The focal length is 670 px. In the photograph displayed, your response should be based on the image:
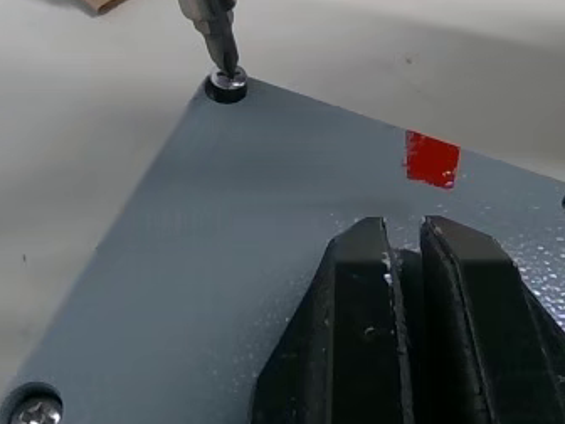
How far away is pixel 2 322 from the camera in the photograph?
145mm

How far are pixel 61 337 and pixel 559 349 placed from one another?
0.217 ft

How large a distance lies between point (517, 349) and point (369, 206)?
47mm

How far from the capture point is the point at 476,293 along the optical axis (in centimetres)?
7.2

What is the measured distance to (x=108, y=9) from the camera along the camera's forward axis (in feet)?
0.662

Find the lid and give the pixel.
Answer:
(306,271)

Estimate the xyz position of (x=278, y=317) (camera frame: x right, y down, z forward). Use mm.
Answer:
(-1, 15, 97)

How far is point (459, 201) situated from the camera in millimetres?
111

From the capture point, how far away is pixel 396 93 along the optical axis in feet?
0.640

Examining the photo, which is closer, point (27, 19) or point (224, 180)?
point (224, 180)

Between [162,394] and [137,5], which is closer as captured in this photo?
[162,394]

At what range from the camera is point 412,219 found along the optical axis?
0.108 metres

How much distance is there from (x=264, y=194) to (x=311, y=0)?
0.124 m

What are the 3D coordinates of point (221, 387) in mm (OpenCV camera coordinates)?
(-8, 24, 92)

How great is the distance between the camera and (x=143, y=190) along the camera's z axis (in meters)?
0.109

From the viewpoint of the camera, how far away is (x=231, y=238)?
10.5 centimetres

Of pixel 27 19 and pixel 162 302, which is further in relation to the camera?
pixel 27 19

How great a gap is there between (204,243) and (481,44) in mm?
145
